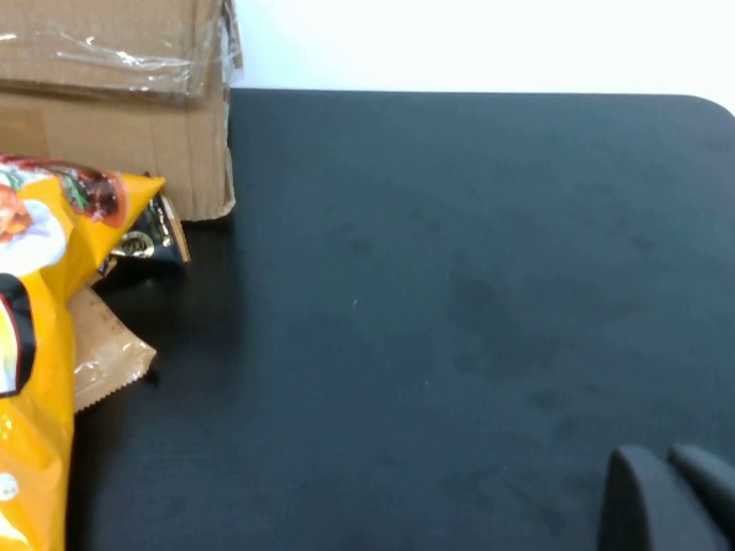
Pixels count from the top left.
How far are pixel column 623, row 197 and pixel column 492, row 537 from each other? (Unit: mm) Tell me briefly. Roughly 317 mm.
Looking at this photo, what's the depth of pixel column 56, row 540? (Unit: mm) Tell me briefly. I'd estimate 282 mm.
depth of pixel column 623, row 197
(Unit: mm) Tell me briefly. About 563 mm.
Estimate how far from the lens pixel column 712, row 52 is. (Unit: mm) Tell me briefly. Depth: 687 mm.
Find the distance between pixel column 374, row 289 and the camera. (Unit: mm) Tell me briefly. The depth is 453 mm.
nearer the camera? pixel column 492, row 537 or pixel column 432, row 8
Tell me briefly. It looks like pixel column 492, row 537 is nearer.
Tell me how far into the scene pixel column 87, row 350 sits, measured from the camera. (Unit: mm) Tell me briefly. Looks like 373 mm.
